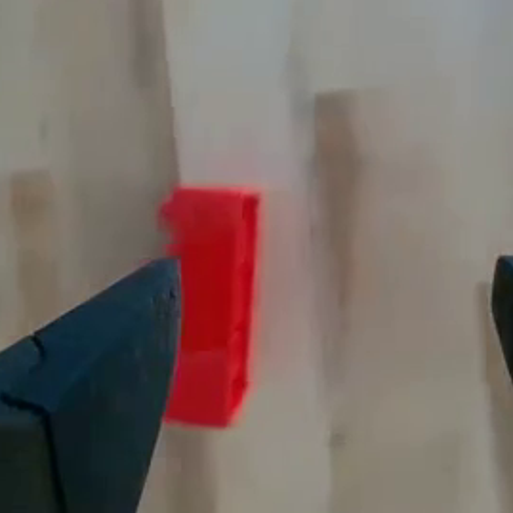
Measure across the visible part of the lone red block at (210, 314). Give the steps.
Physical span ≈ 6.3 cm
Edge pixels: (210, 187), (210, 426)
Span in pixels = 426 - 187 = 239 px
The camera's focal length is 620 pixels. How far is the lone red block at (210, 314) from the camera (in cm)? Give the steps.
Depth = focal length × physical span / span in pixels = 620 × 6.3 / 239 = 16.3 cm
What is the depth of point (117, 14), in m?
0.20
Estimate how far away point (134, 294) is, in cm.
8.8
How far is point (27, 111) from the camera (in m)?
0.20
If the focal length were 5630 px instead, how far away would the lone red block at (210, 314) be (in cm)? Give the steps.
Depth = focal length × physical span / span in pixels = 5630 × 6.3 / 239 = 148.4 cm
